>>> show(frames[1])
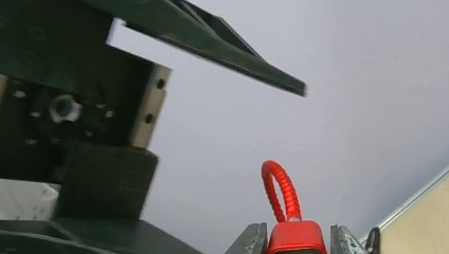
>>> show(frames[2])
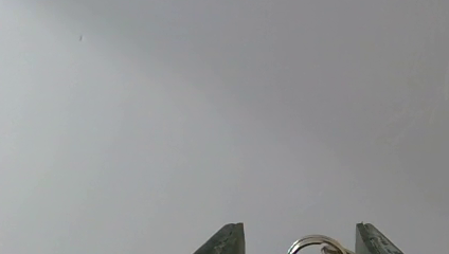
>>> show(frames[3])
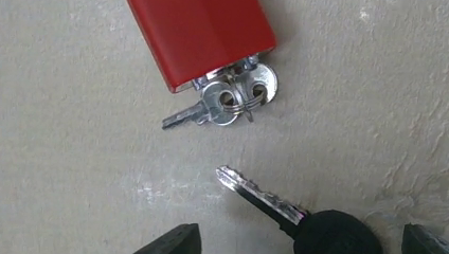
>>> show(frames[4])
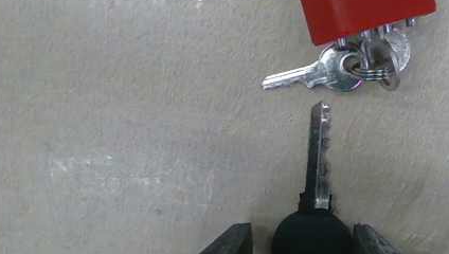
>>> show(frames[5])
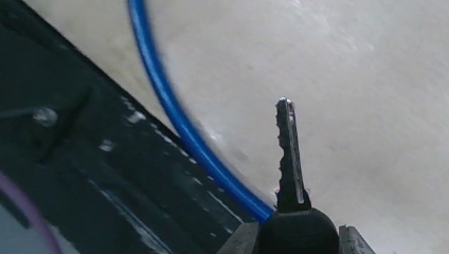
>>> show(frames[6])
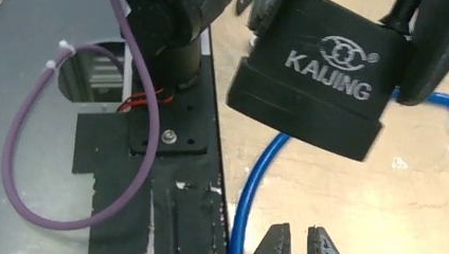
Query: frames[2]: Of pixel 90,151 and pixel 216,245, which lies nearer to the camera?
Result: pixel 216,245
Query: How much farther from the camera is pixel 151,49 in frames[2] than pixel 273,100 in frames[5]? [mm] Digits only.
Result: 462
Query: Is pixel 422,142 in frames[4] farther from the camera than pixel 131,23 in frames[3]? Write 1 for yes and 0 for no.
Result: 0
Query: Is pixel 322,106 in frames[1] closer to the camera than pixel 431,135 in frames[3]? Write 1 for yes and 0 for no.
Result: 0
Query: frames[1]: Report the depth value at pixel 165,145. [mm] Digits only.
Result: 712
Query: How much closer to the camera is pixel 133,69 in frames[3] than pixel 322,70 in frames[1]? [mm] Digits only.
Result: 537
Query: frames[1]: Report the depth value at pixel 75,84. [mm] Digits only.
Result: 221
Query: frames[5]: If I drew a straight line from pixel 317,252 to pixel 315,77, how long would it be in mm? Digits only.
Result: 163
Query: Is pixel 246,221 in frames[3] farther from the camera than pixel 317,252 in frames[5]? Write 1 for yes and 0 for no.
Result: 1
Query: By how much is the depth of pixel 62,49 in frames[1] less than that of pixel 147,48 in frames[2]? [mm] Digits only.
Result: 546
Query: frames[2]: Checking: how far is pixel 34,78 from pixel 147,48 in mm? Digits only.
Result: 190
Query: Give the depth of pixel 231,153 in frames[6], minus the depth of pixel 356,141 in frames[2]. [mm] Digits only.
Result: -203
